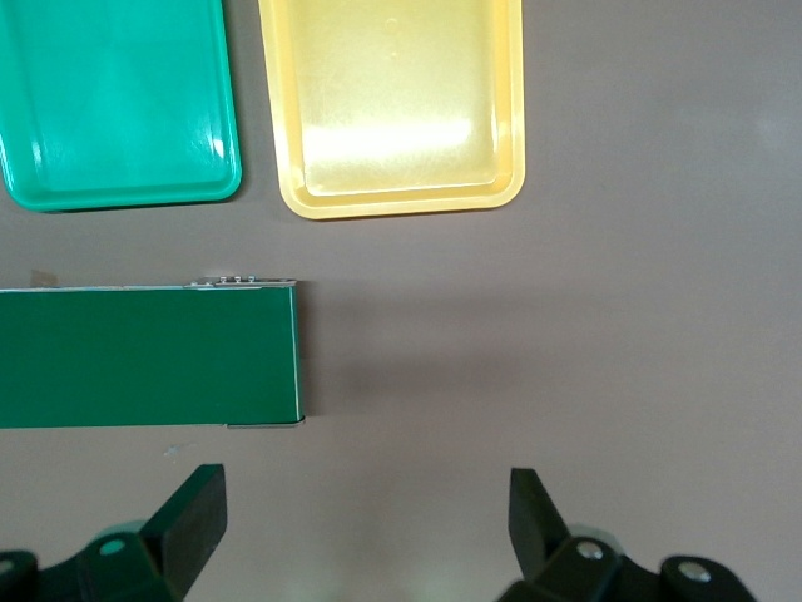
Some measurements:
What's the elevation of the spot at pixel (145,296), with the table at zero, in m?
0.067 m
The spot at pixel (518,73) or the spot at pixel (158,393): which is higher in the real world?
the spot at pixel (158,393)
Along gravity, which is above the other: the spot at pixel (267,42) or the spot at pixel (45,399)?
the spot at pixel (45,399)
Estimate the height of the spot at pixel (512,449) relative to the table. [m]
0.000 m
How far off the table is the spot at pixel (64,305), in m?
0.067 m
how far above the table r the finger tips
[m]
0.411 m
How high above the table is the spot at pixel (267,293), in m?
0.064 m
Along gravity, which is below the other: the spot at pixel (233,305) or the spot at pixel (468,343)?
the spot at pixel (468,343)
